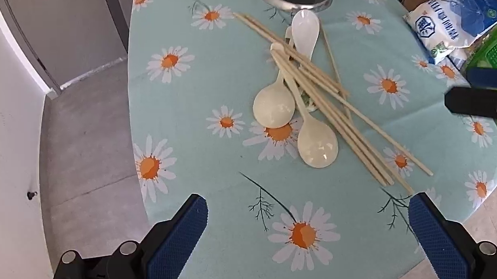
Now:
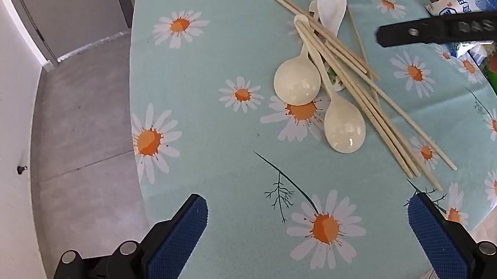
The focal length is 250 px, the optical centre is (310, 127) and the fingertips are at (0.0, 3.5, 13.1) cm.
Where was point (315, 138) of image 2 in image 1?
[291, 156]
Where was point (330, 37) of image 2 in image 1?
[304, 62]
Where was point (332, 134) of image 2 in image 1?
[307, 152]
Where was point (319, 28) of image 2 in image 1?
[294, 54]
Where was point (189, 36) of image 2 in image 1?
[178, 71]
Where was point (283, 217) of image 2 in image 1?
[265, 226]
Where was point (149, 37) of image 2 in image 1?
[143, 73]
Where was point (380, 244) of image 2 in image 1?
[355, 247]
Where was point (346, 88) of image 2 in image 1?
[319, 109]
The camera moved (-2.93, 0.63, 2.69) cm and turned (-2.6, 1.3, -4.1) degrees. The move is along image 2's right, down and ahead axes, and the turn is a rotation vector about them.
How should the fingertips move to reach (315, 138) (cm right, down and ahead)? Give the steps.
In image 1: (291, 156)
Lens distortion: small
Corrected for the turn = (291, 156) rotated by (2.6, -1.3, 4.1) degrees = (284, 143)
Disparity in x = 284 - 315 = -31 px
Pixels from centre = 284 - 310 = -26 px
Depth = (focal length × move right - pixels from centre × move ahead) / disparity = (250 × (-2.93) - (-26) × 2.69) / (-31) = (-732.5 - (-69.94)) / (-31) = -662.56 / (-31) = 21.4 cm
Right of the camera = (x - centre x) × depth / focal length = (315 - 310) × 21.4 / 250 = 0.4 cm
Down from the camera = (y - centre y) × depth / focal length = (138 - 127) × 21.4 / 250 = 0.9 cm
From the fingertips = (right, down, depth) - fingertips = (0.4, 0.9, 21.4) - (0.0, 3.5, 13.1) = (0.4, -2.6, 8.3) cm
Would the fingertips close on that exact spot? no
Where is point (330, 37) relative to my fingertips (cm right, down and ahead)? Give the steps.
In image 1: (304, 62)
Lens distortion: small
Corrected for the turn = (304, 62) rotated by (2.6, -1.3, 4.1) degrees = (303, 49)
Disparity in x = 303 - 330 = -27 px
Pixels from centre = 303 - 310 = -7 px
Depth = (focal length × move right - pixels from centre × move ahead) / disparity = (250 × (-2.93) - (-7) × 2.69) / (-27) = (-732.5 - (-18.83)) / (-27) = -713.67 / (-27) = 26.4 cm
Right of the camera ≈ 2.2 cm
Down from the camera ≈ -9.9 cm
From the fingertips = (right, down, depth) - fingertips = (2.2, -9.9, 26.4) - (0.0, 3.5, 13.1) = (2.2, -13.4, 13.3) cm
Would the fingertips close on that exact spot? no
